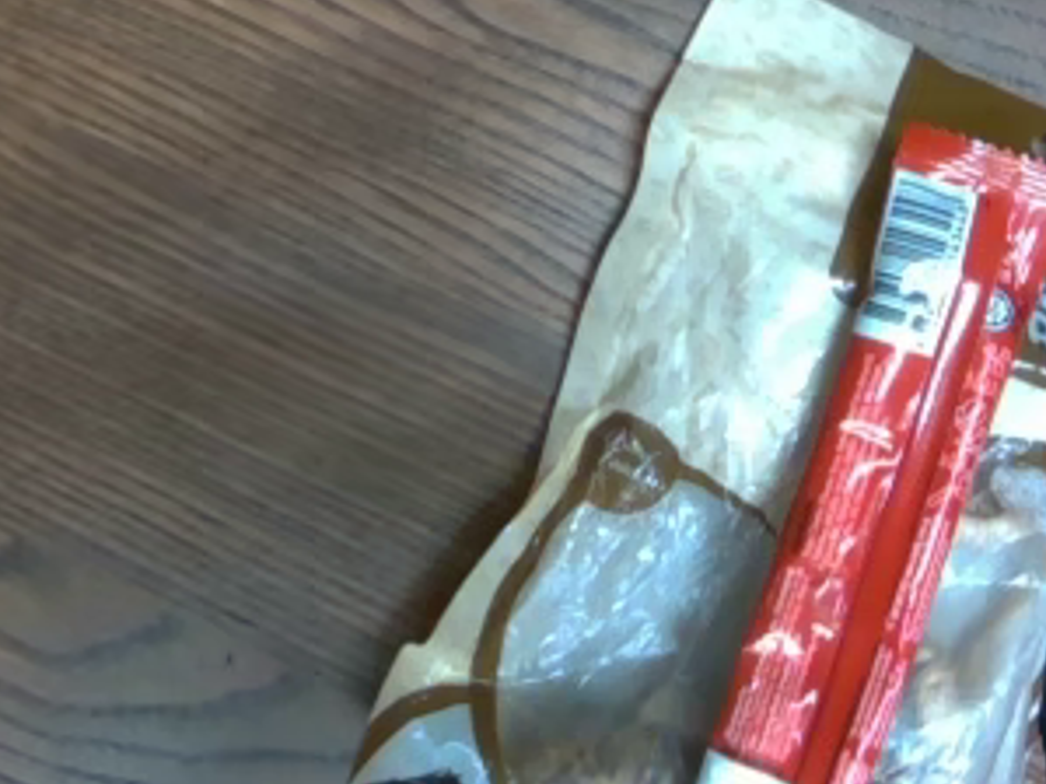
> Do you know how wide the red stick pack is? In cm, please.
2.8 centimetres
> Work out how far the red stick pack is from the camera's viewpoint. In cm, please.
21.4 centimetres
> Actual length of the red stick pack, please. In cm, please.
12.5 centimetres
